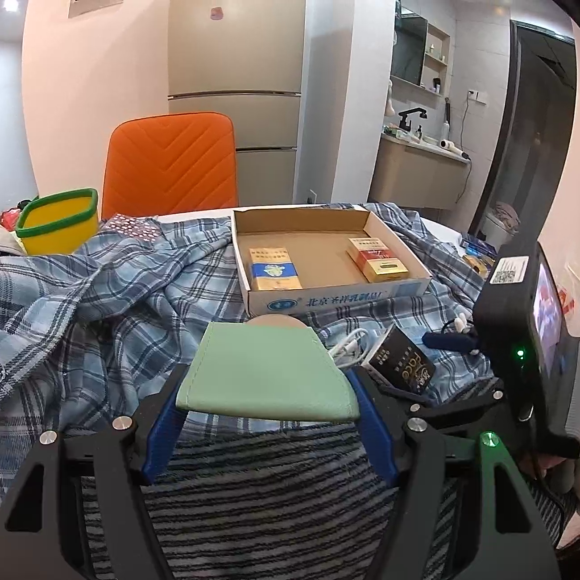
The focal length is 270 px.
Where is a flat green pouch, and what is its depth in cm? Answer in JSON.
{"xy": [266, 373], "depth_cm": 11.5}
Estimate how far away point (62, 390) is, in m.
0.161
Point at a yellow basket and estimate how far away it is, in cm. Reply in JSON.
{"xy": [57, 221], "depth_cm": 28.5}
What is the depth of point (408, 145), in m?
1.170
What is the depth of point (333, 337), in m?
0.279
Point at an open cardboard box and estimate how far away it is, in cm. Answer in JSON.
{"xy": [329, 263], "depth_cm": 38.2}
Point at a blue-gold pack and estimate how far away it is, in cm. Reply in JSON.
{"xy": [273, 267], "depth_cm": 32.9}
